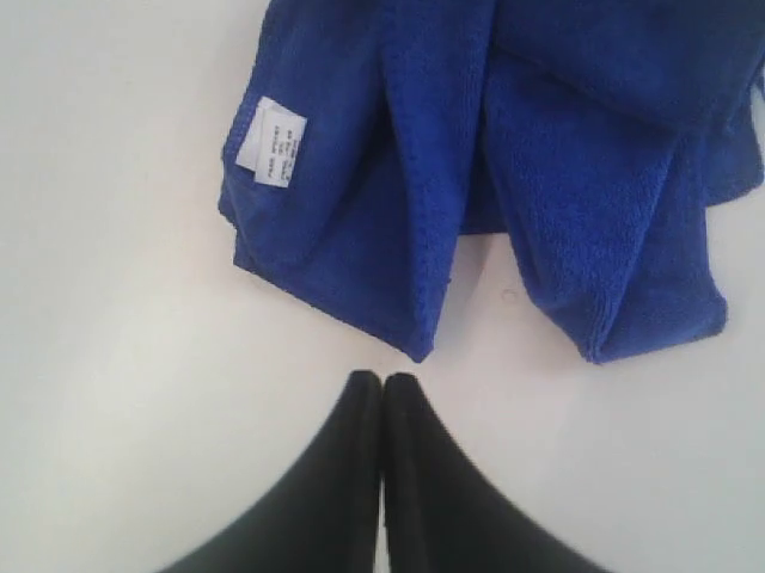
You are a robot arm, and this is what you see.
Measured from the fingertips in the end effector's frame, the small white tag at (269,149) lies 3.6 cm to the left, 3.8 cm up and 10.0 cm forward.
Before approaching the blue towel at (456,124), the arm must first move 2.7 cm to the right and 4.6 cm up.
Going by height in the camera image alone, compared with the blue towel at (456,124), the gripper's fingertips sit lower.
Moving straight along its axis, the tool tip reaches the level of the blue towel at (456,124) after 10.3 cm.
